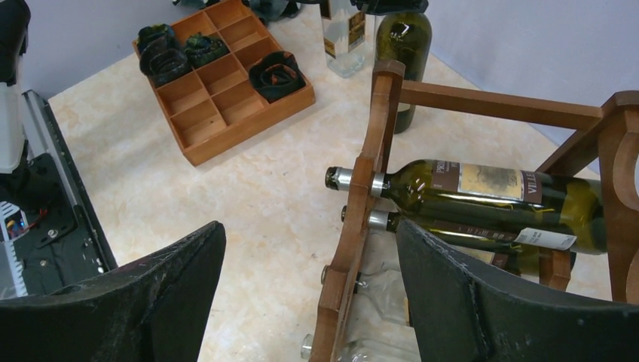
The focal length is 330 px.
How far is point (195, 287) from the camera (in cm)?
11.1
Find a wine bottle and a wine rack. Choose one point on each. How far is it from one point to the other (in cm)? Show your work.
Wine bottle: pixel (539, 207), depth: about 30.5 cm
Wine rack: pixel (604, 139), depth: about 28.3 cm
Offset in the image plane: about 7.5 cm
Depth offset = 30.5 - 28.3 = 2.2 cm
Total distance = sqrt(offset in the image plane^2 + depth offset^2) = sqrt(7.5^2 + 2.2^2) = 7.8 cm
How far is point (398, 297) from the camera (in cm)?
45.2
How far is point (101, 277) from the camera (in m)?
0.08
